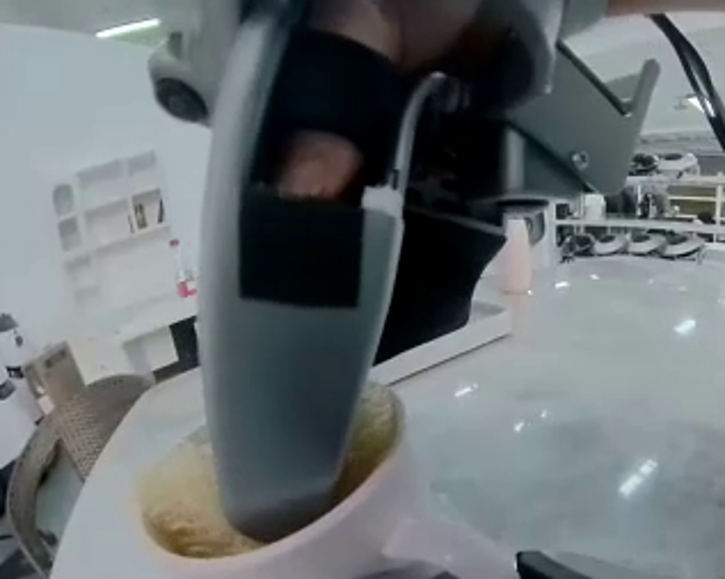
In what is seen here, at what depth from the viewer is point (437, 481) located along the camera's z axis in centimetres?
17.4

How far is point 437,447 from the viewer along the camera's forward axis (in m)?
0.205

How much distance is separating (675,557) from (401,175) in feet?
0.579

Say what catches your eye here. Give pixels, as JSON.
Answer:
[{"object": "cup", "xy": [380, 493]}]

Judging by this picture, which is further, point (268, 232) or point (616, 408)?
point (616, 408)

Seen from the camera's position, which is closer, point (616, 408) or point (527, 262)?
point (616, 408)

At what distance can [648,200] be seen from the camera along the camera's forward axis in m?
2.791

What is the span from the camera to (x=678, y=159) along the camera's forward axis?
2.298m

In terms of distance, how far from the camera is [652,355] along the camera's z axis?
0.242 meters

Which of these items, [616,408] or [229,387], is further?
[616,408]

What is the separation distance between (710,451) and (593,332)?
0.225m

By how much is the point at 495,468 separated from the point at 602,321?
0.959ft

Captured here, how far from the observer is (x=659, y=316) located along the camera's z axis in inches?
13.03

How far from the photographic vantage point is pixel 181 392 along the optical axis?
0.443 meters

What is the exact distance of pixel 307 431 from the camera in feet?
0.261

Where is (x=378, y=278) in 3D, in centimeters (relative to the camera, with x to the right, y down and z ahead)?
(0.3, -0.2, 7.6)

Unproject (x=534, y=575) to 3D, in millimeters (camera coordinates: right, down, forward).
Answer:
(32, 60, 50)

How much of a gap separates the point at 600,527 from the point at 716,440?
0.362ft
